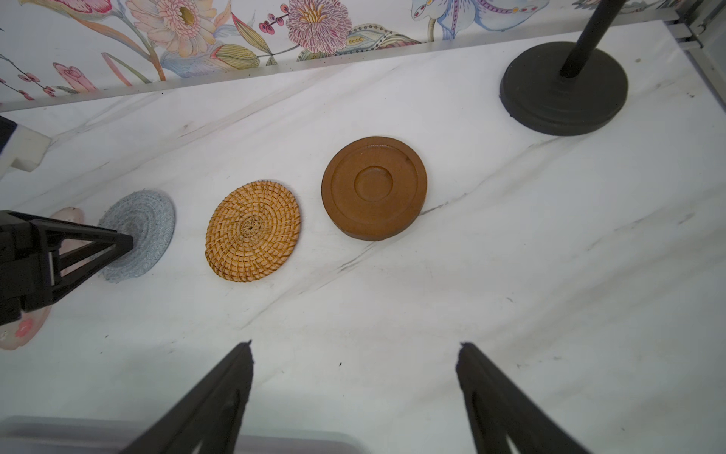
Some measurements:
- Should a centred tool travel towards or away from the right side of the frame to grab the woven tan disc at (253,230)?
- away from
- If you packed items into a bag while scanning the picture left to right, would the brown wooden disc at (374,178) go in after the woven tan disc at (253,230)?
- yes
